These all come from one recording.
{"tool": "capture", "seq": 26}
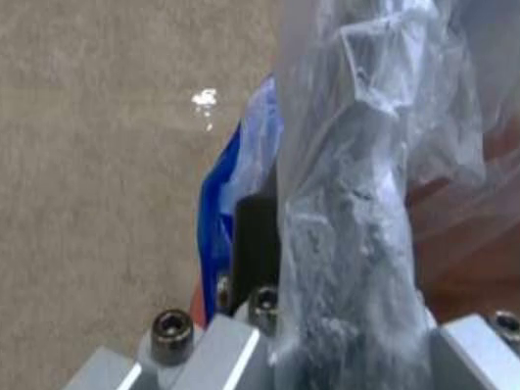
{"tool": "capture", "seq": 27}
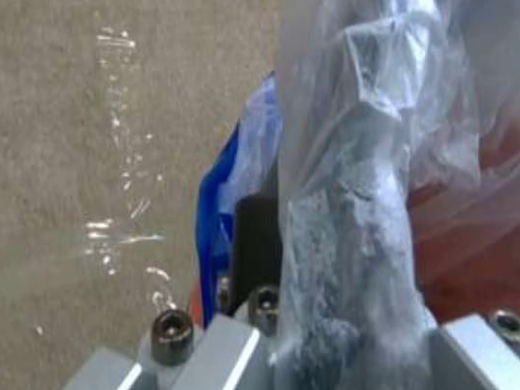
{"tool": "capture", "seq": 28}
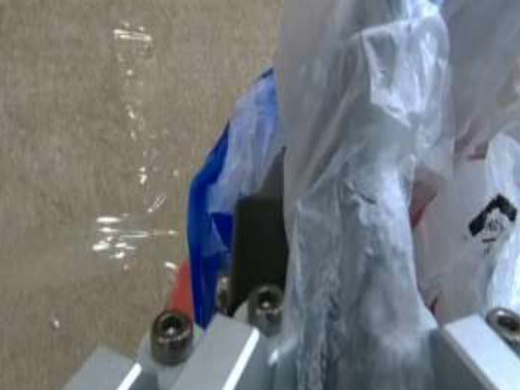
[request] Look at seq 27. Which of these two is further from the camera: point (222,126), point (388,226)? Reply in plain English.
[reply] point (222,126)
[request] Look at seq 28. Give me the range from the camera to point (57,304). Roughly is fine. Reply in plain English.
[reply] I'd say 16 in.
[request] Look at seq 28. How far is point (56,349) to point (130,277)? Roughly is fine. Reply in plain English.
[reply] Just about 3 in.
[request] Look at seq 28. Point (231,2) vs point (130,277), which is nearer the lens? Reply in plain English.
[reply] Point (130,277).
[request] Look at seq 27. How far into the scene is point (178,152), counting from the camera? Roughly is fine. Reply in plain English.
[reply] Roughly 21 in from the viewpoint.
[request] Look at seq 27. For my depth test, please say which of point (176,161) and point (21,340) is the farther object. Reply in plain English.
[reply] Point (176,161) is more distant.
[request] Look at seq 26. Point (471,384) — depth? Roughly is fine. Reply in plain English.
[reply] It's 3 in away.
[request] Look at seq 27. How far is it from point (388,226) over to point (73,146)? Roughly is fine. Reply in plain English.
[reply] 17 in or so.
